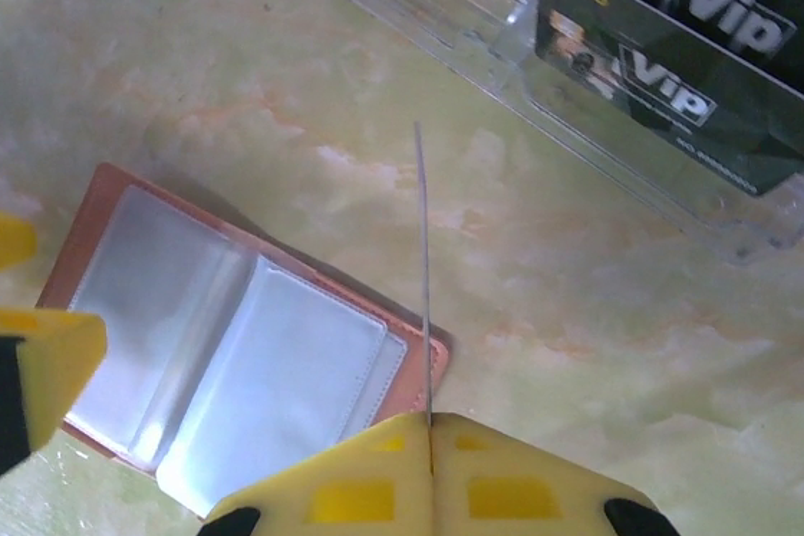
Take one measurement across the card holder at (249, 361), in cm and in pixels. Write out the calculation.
Real size ≈ 10.4 cm
Edges: (162, 490), (279, 248)
Size in pixels = √((279 − 162)² + (490 − 248)²) = 269 px
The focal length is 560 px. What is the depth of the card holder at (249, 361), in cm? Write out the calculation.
Distance from the camera = focal length × real size ÷ size in pixels = 560 × 10.4 ÷ 269 = 21.7 cm
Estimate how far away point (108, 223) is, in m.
0.239
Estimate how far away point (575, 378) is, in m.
0.183
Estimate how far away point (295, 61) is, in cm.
22.4
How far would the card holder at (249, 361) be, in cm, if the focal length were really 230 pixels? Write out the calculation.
Distance from the camera = focal length × real size ÷ size in pixels = 230 × 10.4 ÷ 269 = 8.9 cm
